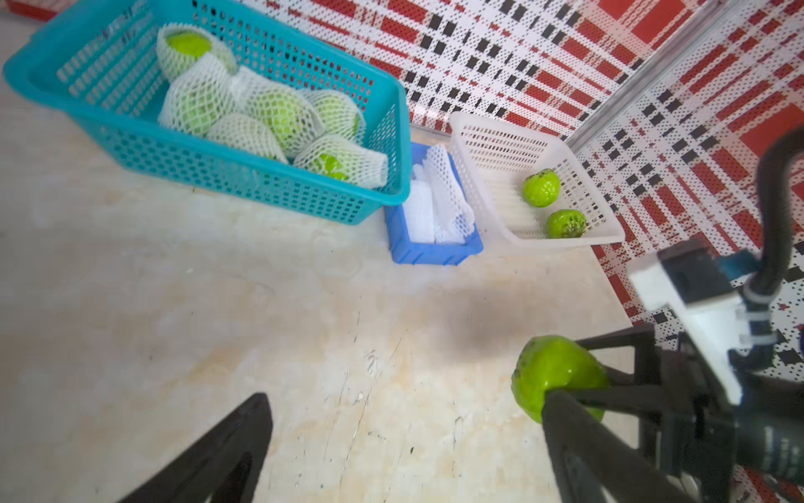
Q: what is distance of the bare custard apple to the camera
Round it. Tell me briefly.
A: Depth: 23 cm.
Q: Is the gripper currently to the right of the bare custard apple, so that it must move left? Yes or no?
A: no
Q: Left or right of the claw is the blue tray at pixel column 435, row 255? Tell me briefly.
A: Easy: right.
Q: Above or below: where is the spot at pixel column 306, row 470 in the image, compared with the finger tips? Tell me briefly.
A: In the image, the spot at pixel column 306, row 470 is below the finger tips.
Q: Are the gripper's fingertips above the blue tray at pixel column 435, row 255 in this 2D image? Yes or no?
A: No.
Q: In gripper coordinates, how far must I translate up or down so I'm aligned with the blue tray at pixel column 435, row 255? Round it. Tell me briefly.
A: It's 10 cm down in the gripper's frame.
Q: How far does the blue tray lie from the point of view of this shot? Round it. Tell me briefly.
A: It's about 41 cm away.
